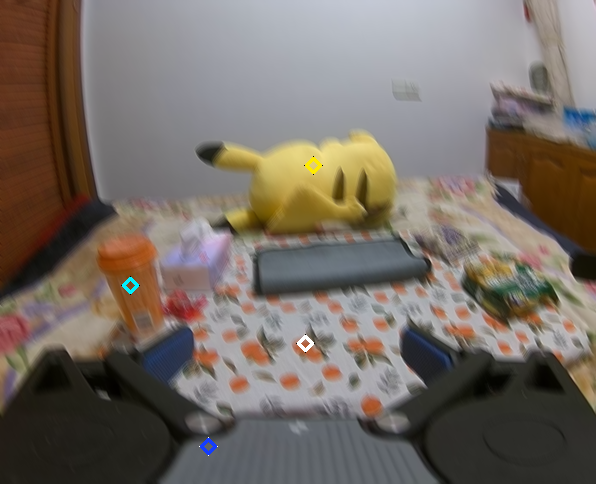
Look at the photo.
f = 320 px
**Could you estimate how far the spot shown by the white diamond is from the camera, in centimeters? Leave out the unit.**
39.2

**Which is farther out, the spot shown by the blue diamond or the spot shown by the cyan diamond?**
spot shown by the cyan diamond

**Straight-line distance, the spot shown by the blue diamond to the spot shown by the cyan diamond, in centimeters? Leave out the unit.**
36.1

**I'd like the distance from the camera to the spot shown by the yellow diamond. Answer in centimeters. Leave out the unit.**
78.5

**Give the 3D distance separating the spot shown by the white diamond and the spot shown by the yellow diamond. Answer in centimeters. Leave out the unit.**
50.6

